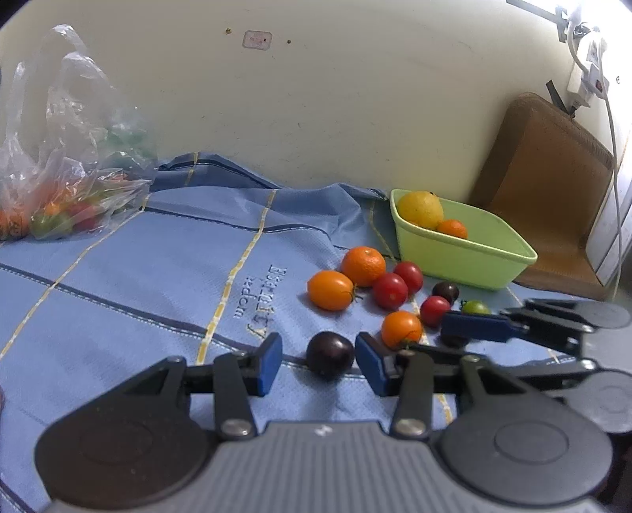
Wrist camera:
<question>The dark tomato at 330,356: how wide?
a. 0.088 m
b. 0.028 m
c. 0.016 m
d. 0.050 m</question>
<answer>b</answer>
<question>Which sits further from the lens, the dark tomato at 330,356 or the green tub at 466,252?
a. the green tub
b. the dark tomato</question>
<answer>a</answer>
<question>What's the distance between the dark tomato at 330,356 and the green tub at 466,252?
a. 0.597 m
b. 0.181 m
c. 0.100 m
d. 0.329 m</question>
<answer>b</answer>
